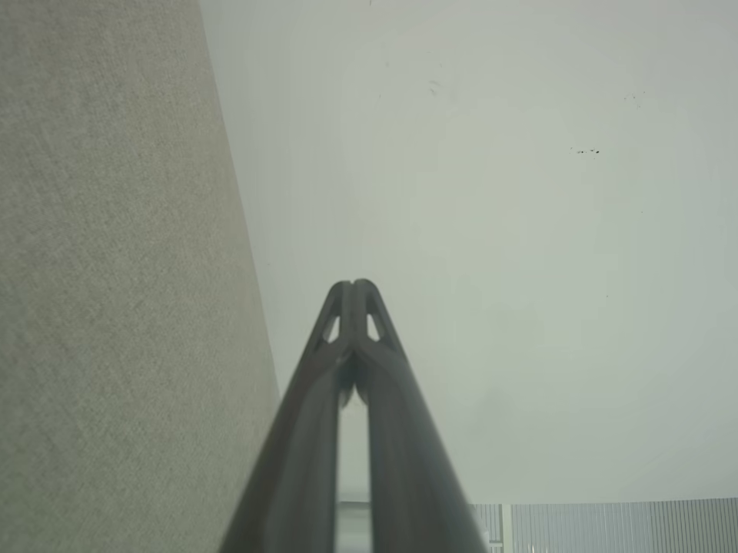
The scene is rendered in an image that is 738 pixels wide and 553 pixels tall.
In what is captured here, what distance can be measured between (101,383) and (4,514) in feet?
0.212

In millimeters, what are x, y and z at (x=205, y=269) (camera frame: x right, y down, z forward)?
(-133, -6, 303)

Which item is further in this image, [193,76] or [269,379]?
[269,379]

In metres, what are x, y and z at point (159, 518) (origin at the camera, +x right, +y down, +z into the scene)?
(-0.137, 0.159, 0.243)

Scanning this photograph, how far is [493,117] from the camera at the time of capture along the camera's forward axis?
501mm

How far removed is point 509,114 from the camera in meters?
0.498

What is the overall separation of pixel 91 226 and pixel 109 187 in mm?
25

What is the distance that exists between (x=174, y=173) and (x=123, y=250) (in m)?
0.076

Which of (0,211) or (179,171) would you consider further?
(179,171)

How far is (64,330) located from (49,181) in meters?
0.067

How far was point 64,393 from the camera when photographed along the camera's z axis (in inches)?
6.67

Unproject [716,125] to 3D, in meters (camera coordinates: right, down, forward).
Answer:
(0.476, -0.206, 0.484)

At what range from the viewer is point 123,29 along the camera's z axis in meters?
0.201

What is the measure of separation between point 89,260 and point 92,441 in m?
0.091

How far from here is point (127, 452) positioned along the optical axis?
0.699 feet

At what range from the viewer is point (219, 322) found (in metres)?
0.331

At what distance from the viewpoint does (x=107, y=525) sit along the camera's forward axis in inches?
7.82

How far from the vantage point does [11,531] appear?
145 mm

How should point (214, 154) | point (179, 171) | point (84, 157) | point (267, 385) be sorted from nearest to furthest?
point (84, 157) → point (179, 171) → point (214, 154) → point (267, 385)

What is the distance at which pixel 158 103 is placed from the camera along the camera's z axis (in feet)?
0.776

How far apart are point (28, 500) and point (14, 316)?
3.13 inches

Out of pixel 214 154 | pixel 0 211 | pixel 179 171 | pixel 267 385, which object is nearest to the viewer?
pixel 0 211

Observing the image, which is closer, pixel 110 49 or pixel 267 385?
pixel 110 49
